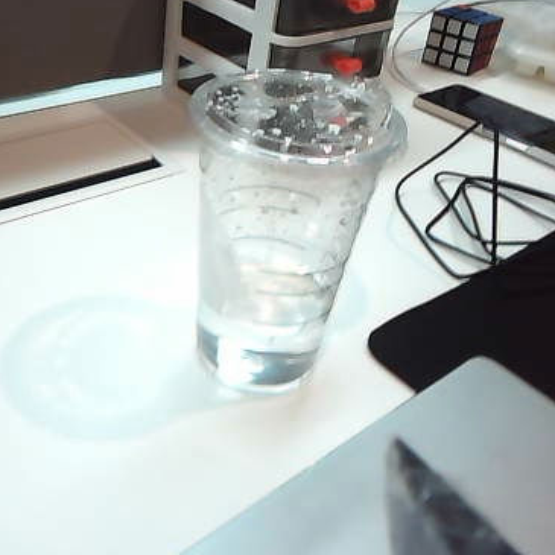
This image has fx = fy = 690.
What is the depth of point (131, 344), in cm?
37.6
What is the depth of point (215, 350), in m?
0.350
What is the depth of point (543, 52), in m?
0.755
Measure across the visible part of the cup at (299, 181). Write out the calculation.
Real span ~ 15.2 cm
Opposite edges: (296, 72), (306, 373)
Span in the image = sqrt((306 - 296)**2 + (373 - 72)**2) = 301 px
